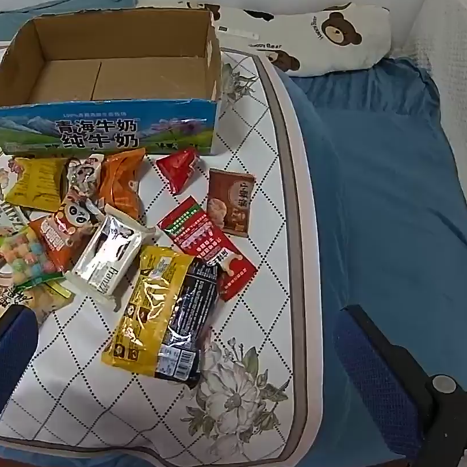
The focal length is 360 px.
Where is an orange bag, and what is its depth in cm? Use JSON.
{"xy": [122, 178], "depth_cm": 50.5}
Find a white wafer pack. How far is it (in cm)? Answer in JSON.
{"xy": [110, 255], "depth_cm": 46.5}
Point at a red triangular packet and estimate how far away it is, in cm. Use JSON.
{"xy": [179, 169], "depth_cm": 52.3}
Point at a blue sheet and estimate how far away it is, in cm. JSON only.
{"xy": [389, 189], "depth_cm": 99.9}
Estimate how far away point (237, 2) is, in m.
1.393
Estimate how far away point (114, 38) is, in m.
0.622
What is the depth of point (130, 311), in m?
0.433
